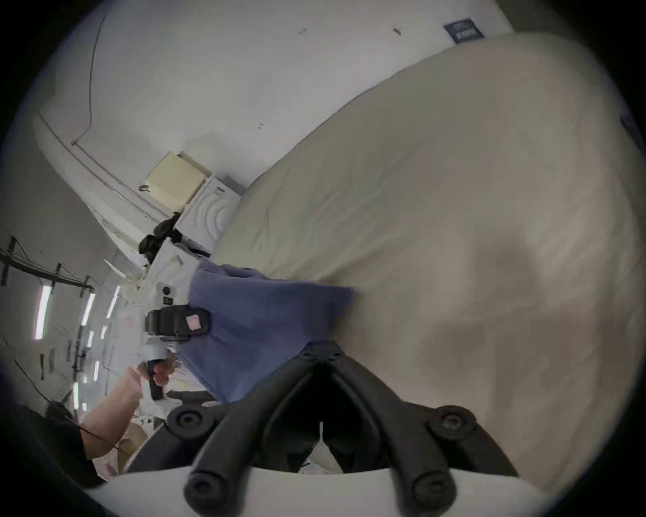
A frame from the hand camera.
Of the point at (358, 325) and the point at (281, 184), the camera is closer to the point at (358, 325).
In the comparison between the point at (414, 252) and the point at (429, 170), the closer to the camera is the point at (414, 252).
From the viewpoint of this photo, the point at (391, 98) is 36.3 centimetres away.
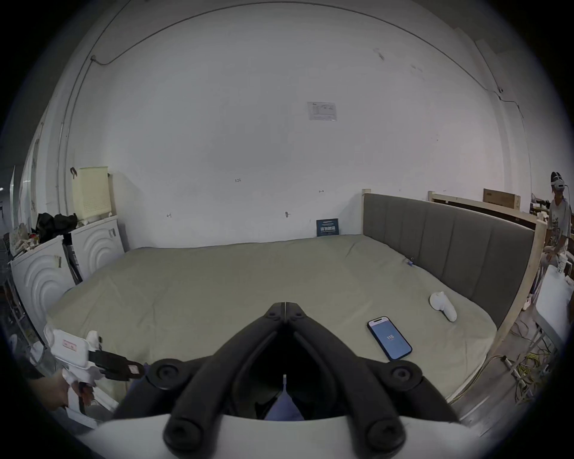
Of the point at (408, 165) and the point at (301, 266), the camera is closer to the point at (301, 266).
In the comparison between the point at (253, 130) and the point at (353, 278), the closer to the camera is the point at (353, 278).
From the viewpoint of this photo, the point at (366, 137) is 115.6 centimetres away.
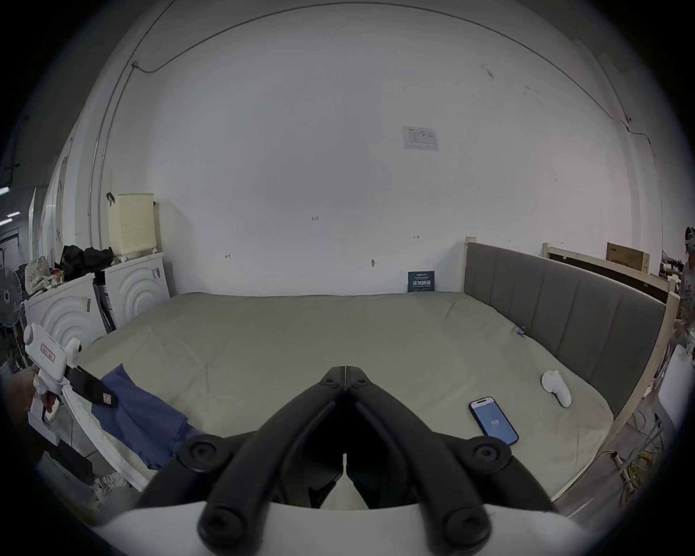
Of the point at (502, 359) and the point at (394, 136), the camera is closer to the point at (502, 359).
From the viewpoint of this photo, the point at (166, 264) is 131.5 centimetres away.
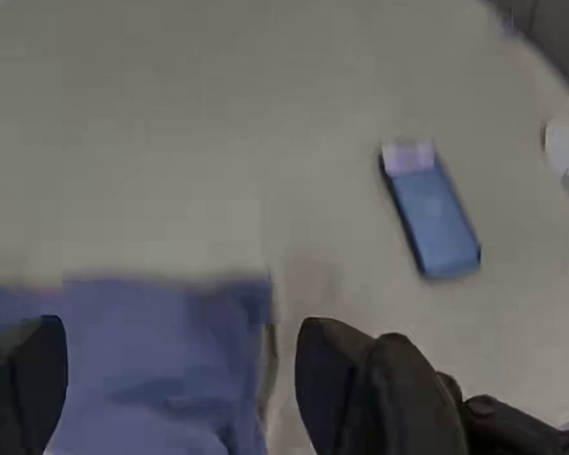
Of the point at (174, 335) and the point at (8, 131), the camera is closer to the point at (174, 335).
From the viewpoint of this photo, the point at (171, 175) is 39.2 centimetres away.
